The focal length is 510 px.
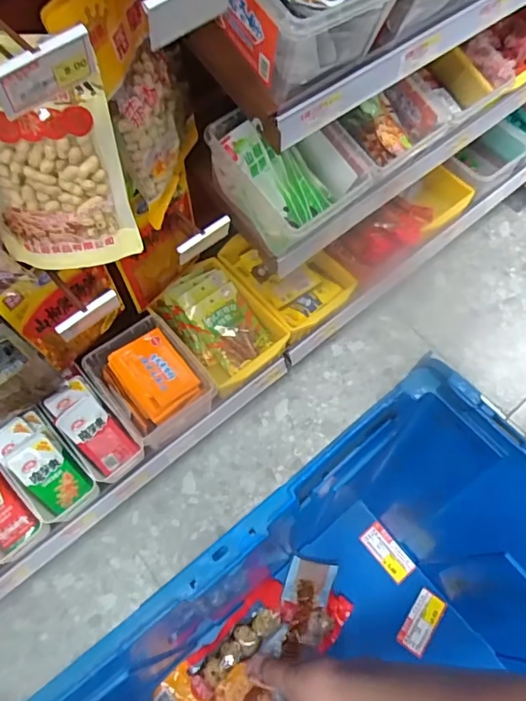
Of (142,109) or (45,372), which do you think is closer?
(142,109)

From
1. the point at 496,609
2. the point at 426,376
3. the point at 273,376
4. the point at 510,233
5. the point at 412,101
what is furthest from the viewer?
the point at 510,233

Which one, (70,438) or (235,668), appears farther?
(70,438)

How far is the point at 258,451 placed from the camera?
1113mm

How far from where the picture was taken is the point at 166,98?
2.000ft

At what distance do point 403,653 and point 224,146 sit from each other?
0.682 m

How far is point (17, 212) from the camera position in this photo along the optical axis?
1.815 ft

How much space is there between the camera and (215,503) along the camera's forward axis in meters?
1.077

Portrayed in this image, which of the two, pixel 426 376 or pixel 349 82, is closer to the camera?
pixel 426 376

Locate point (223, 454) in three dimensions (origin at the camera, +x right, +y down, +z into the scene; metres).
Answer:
(-0.086, 0.227, 1.114)

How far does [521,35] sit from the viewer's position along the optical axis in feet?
2.870

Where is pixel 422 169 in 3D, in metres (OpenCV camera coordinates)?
(0.281, -0.319, 0.899)

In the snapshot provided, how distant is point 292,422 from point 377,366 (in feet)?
0.796

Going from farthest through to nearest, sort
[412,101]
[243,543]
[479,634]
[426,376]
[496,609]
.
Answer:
[412,101], [479,634], [496,609], [426,376], [243,543]

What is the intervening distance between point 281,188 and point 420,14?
10.17 inches

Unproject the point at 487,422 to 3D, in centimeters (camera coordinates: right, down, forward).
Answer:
(15.6, 5.0, 35.4)

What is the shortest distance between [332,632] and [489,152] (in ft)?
3.544

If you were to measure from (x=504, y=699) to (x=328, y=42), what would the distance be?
1.917 ft

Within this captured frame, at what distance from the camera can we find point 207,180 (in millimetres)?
848

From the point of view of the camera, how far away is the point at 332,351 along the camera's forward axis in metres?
1.211

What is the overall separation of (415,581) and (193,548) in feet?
1.974

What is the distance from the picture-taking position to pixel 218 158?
0.752 metres

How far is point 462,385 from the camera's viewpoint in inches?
14.19
